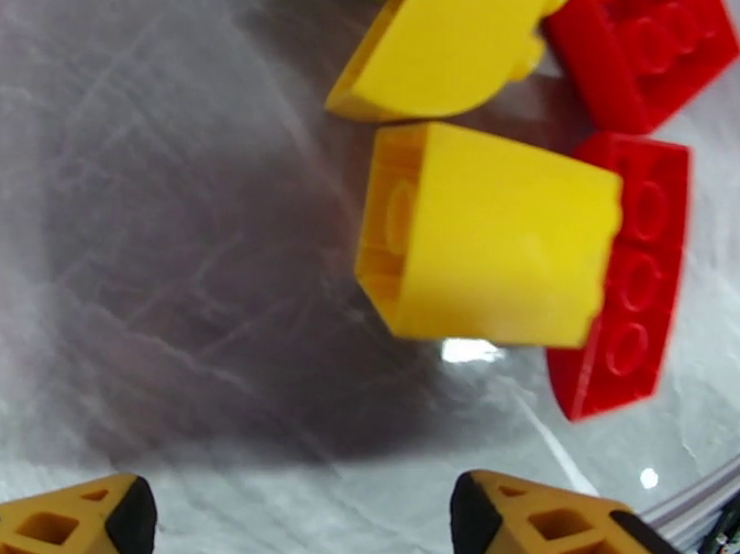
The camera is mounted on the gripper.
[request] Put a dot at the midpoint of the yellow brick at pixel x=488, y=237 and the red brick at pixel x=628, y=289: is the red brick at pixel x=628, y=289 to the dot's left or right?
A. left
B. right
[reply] B
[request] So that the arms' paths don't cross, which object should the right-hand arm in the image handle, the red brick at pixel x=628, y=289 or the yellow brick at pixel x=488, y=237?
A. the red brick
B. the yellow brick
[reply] A
